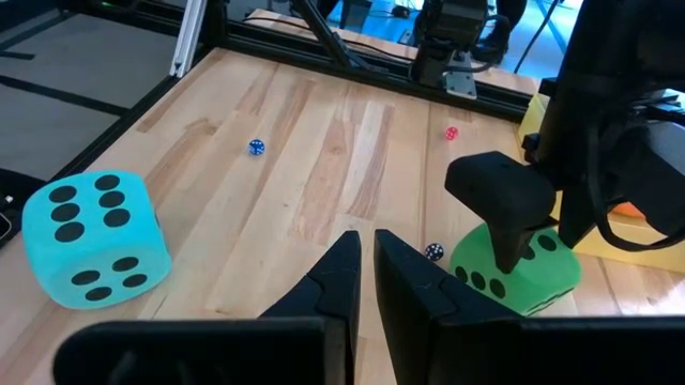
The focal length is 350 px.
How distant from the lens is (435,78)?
55.3cm

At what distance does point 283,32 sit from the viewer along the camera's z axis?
2.026 feet

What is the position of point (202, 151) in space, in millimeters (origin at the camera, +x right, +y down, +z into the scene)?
(-165, -47, 419)

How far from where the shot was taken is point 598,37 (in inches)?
7.61

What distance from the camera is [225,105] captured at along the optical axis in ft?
1.592

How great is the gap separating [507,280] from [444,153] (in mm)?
245

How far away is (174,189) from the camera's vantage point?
373 millimetres

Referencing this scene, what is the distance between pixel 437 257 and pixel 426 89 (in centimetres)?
31.5

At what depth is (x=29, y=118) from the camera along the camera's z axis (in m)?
1.565

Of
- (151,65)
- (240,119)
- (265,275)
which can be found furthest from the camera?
(151,65)

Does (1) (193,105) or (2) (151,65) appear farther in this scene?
(2) (151,65)

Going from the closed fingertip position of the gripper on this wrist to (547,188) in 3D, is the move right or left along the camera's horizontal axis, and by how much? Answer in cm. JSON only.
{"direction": "right", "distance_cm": 11.4}

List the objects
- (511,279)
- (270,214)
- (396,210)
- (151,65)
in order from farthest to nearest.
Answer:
(151,65) > (396,210) > (270,214) > (511,279)

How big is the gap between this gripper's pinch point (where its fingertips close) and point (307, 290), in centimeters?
4.4

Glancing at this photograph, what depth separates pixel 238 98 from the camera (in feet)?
1.639

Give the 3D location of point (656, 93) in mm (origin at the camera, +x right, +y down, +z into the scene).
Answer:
(184, -56, 201)

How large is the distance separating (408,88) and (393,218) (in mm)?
271

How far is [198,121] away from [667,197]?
1.512 feet

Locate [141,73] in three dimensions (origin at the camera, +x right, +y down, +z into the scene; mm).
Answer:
(-1110, -655, 1936)

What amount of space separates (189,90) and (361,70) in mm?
265

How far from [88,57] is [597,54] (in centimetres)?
246.5

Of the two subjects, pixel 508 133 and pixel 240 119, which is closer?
pixel 240 119

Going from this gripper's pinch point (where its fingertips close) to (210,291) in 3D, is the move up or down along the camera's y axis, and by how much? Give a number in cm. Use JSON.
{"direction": "down", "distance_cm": 7.1}

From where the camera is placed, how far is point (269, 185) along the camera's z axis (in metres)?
0.398

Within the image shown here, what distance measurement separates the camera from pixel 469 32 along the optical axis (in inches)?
18.99

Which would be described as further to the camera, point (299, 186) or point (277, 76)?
point (277, 76)

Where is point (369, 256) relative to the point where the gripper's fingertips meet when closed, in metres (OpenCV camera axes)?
(0.020, 0.049, 0.247)
